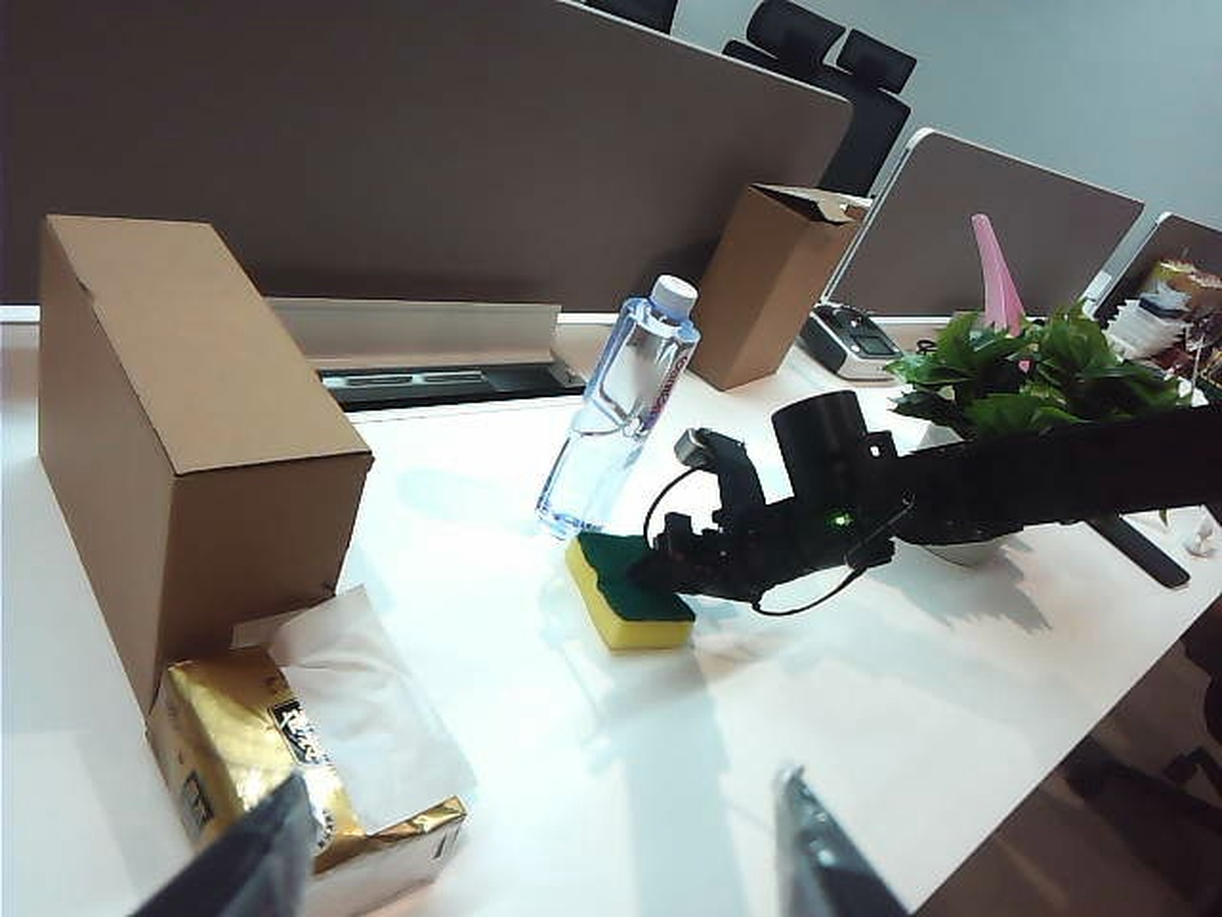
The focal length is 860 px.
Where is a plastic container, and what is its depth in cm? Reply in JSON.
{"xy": [652, 344], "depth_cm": 62.6}
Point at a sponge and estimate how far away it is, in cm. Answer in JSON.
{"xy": [634, 616], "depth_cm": 63.2}
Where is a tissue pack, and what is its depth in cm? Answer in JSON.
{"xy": [231, 730], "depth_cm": 40.8}
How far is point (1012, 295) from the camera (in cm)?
104.7
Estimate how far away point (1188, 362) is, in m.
2.308
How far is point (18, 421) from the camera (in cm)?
59.8
